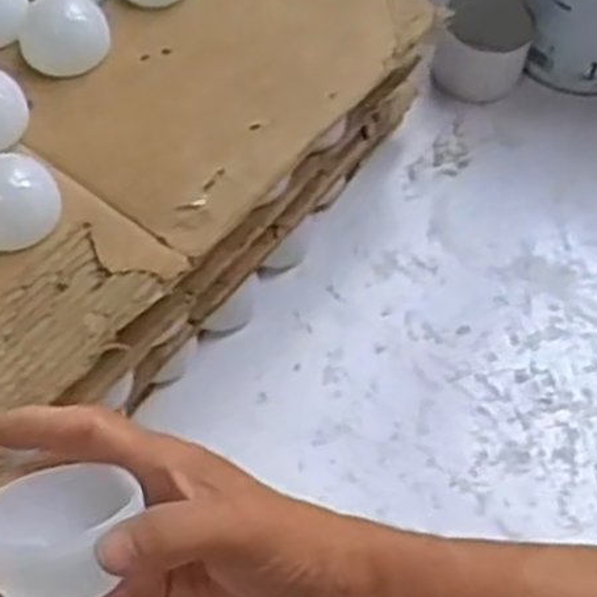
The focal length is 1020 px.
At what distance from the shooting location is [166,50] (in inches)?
30.00

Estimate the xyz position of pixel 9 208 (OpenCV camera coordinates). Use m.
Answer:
(-0.188, -0.059, 0.657)

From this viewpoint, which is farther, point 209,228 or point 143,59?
point 143,59

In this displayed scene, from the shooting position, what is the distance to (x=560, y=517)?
73.7 cm

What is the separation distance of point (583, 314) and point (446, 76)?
25.7cm

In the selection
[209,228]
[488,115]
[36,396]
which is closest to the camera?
[36,396]

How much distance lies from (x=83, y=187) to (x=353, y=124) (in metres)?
0.231

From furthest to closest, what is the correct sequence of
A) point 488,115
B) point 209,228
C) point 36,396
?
point 488,115 → point 209,228 → point 36,396

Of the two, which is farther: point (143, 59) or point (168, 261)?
point (143, 59)

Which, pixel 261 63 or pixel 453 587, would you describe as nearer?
pixel 453 587

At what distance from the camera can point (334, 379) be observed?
0.785m

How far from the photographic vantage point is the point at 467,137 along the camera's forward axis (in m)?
0.918

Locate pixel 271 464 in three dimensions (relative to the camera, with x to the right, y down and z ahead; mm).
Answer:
(-20, 122, 747)

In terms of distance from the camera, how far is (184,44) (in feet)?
2.530

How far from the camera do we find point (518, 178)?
35.26 inches

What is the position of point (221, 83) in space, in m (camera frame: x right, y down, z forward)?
(-0.057, -0.159, 0.754)

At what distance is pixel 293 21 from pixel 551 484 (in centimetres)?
39.9

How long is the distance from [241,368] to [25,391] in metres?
0.213

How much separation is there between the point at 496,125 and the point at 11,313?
0.481 meters

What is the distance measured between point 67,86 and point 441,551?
461 millimetres

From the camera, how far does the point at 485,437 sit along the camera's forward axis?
0.769 metres

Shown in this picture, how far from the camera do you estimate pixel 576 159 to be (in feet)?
2.975

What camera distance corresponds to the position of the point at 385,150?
0.916 m
